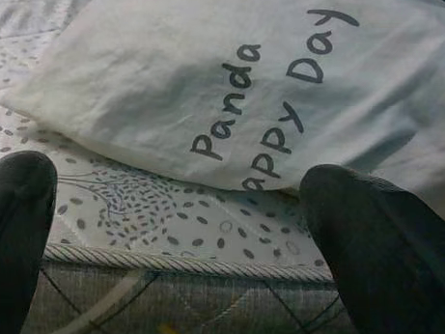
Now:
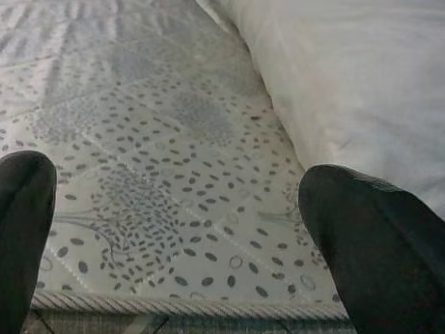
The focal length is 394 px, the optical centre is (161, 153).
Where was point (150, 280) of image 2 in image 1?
[144, 238]
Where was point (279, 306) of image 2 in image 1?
[264, 267]
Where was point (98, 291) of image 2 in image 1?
[95, 245]
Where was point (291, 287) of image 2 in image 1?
[276, 251]
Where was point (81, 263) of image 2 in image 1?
[79, 220]
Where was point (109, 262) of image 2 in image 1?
[106, 220]
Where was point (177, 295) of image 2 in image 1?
[168, 253]
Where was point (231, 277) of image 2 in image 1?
[220, 239]
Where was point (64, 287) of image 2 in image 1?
[63, 240]
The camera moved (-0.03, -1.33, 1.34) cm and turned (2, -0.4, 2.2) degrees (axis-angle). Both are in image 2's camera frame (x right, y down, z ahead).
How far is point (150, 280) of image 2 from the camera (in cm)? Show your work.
Match in image 1: (144, 238)
Lens distortion: small
Without the rotation = (144, 238) rotated by (-2, 0.4, -2.2) degrees = (150, 253)
Shift in y = 253 − 280 = -27 px
Pixels from centre = 253 − 153 = 100 px
Depth = (focal length × move down − pixels from centre × move ahead) ÷ shift = (394 × (-1.33) − 100 × 1.34) ÷ (-27) = (-524.02 − 134) ÷ (-27) = -658.02 ÷ (-27) = 24.4 cm
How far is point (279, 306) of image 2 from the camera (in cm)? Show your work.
Match in image 1: (264, 267)
Lens distortion: small
Without the rotation = (264, 267) rotated by (-2, 0.4, -2.2) degrees = (273, 278)
Shift in y = 278 − 306 = -28 px
Pixels from centre = 278 − 153 = 125 px
Depth = (focal length × move down − pixels from centre × move ahead) ÷ shift = (394 × (-1.33) − 125 × 1.34) ÷ (-28) = (-524.02 − 167.5) ÷ (-28) = -691.52 ÷ (-28) = 24.7 cm
